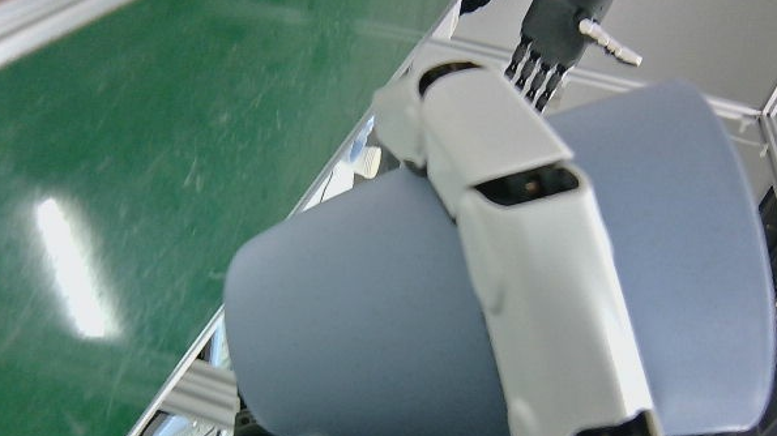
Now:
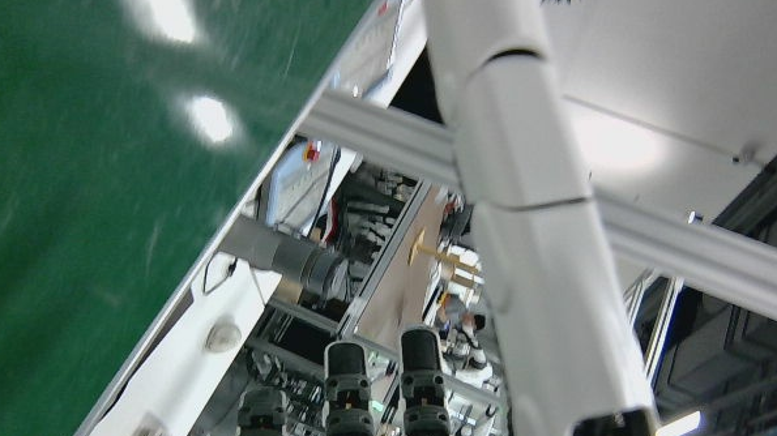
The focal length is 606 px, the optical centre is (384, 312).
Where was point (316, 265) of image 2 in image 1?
out of view
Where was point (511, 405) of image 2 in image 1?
moved
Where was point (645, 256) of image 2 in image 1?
out of view
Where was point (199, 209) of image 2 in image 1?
out of view
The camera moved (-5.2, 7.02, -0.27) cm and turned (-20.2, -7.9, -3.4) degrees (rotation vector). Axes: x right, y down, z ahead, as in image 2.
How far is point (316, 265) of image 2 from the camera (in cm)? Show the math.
Match in image 1: out of view, so can't triangulate
Depth ~ 94.1 cm
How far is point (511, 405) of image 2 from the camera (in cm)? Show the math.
Match in image 1: it moved, so can't triangulate
Depth ~ 13.1 cm
